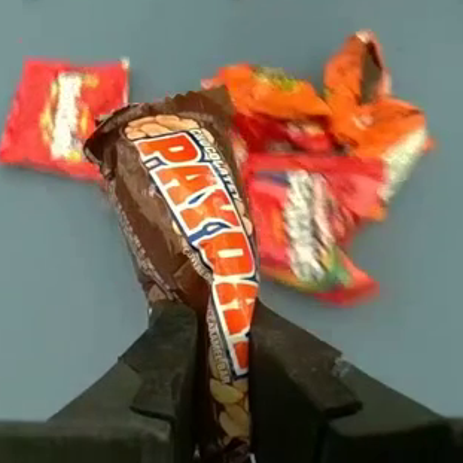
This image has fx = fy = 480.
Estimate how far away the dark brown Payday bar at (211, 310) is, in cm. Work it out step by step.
True size ≈ 7.8 cm
Endpoints: (151, 102), (249, 441)
Size in the image = √((249 − 151)² + (441 − 102)²) = 353 px
Distance = focal length × true size ÷ size in the image = 480 × 7.8 ÷ 353 = 10.6 cm
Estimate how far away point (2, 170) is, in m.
0.291
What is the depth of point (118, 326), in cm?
25.7
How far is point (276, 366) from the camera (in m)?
0.074
